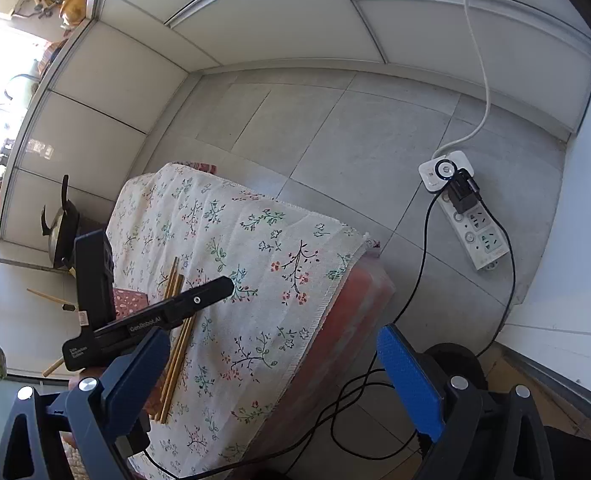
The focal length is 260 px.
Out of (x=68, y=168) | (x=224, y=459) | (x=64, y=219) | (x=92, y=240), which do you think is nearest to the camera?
(x=92, y=240)

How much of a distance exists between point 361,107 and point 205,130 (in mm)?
660

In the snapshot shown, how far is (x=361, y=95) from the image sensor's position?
584 millimetres

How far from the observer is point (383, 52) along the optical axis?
1.402 feet

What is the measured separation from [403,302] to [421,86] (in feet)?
1.626

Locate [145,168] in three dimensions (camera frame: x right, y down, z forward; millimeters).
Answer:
(-813, -410, 1225)

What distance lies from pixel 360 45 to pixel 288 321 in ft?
1.874

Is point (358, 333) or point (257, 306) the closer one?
point (257, 306)

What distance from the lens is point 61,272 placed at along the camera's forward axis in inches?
35.70

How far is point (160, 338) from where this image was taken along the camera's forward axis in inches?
3.63

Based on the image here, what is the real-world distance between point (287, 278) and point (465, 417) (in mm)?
207

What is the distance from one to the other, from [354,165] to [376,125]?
0.378 feet

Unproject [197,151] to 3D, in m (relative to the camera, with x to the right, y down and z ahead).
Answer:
(-0.377, -0.356, 0.937)

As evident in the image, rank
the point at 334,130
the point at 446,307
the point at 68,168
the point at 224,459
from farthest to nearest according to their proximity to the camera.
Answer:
the point at 68,168 > the point at 334,130 > the point at 446,307 > the point at 224,459

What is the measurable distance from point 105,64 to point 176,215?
1.126 m

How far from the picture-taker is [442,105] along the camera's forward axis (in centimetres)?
45.9

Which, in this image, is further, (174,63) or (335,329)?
(174,63)

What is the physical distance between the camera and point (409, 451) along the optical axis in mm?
322

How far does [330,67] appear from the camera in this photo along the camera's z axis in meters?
0.639

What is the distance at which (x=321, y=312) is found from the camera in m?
0.220

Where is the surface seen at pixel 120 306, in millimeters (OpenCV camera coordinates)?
(-274, 101, 332)

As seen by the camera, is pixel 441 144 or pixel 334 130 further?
pixel 334 130

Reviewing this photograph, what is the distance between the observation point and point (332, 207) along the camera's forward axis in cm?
55.2
